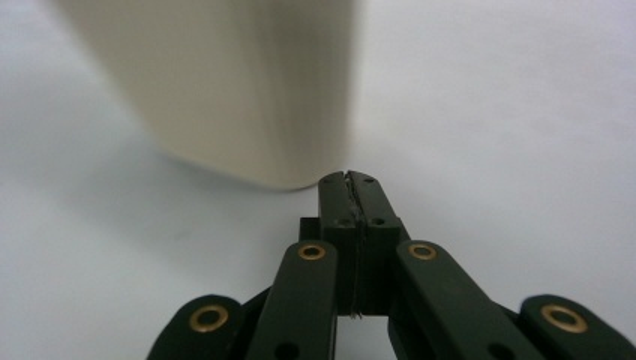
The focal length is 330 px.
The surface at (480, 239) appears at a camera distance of 12.5 cm.
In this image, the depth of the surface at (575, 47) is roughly 17.4 cm.
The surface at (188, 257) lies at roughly 12.9 cm from the camera.
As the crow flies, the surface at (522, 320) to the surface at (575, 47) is 18.2 cm.
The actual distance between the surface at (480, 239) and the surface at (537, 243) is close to 2.1 cm.
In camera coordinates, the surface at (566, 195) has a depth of 13.2 cm.
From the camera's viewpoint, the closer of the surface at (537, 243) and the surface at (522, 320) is the surface at (522, 320).
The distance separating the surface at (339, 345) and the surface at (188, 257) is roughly 6.7 cm.
